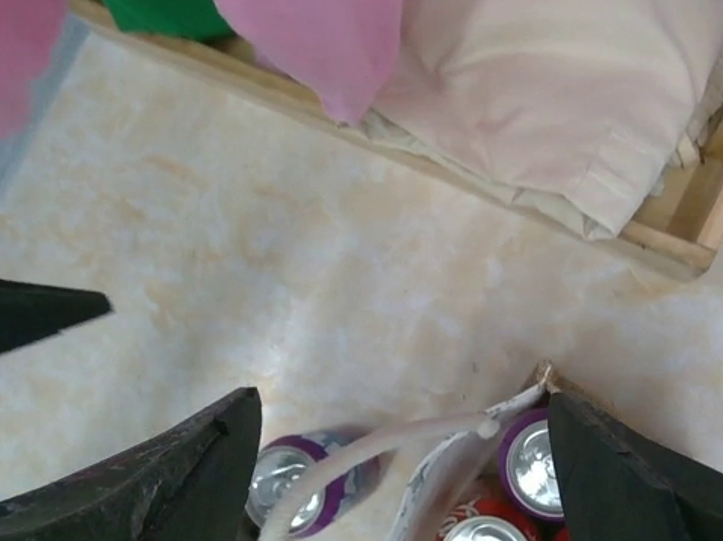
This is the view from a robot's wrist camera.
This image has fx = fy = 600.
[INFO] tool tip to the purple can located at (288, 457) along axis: 8.8 cm
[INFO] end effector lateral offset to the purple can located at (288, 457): Left by 7.8 cm
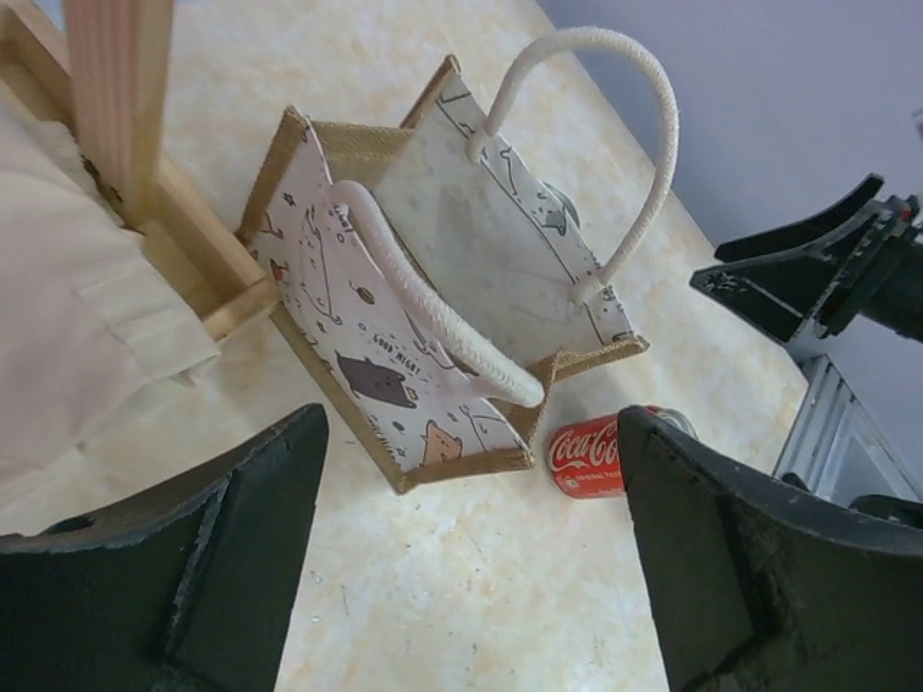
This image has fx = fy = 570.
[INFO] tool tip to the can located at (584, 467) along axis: 13.1 cm
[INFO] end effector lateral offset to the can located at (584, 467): Right by 8.8 cm
